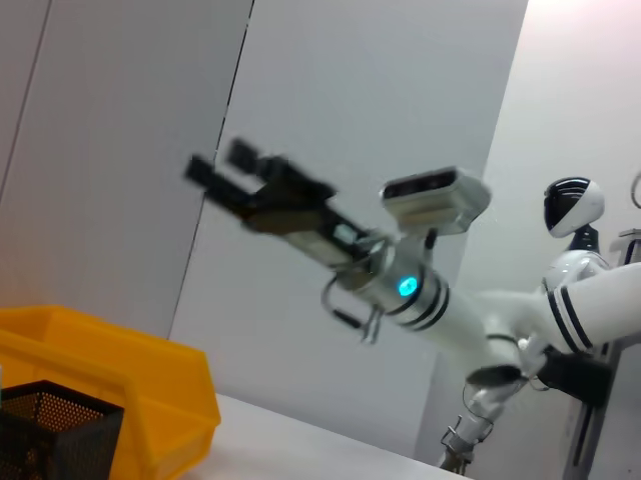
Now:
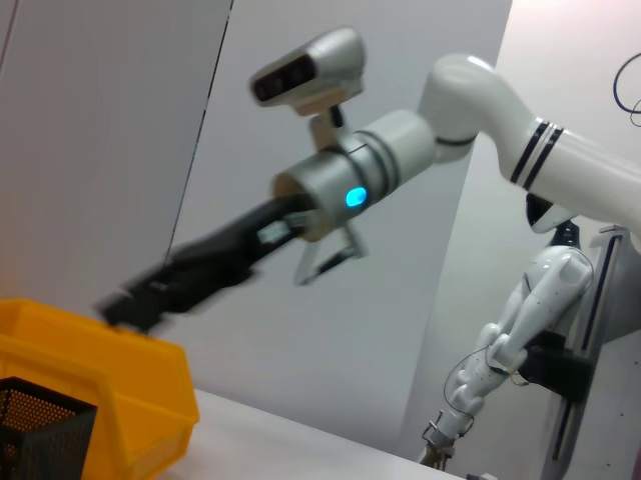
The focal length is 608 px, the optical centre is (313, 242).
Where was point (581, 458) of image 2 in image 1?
[602, 464]
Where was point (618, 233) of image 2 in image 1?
[637, 237]
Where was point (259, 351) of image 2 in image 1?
[278, 356]
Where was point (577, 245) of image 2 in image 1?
[596, 249]
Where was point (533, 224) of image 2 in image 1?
[551, 228]
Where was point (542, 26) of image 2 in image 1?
[558, 30]
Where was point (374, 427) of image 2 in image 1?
[391, 431]
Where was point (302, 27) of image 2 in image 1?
[318, 38]
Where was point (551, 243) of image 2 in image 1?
[569, 247]
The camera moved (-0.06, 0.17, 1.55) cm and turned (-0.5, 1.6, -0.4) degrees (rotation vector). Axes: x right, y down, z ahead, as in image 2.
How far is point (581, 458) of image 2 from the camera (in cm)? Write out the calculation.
Match in image 1: (602, 464)
Lens distortion: small
Corrected for the turn = (602, 464) rotated by (0.5, -1.6, 0.4) degrees = (579, 457)
Shift in x = 579 - 581 = -2 px, too small to triangulate
Depth by eye: about 187.8 cm
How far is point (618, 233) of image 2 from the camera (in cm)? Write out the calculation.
Match in image 1: (637, 237)
Lens distortion: small
Corrected for the turn = (637, 237) rotated by (0.5, -1.6, 0.4) degrees = (616, 234)
Shift in x = 616 - 618 = -2 px, too small to triangulate
Depth by eye: about 194.7 cm
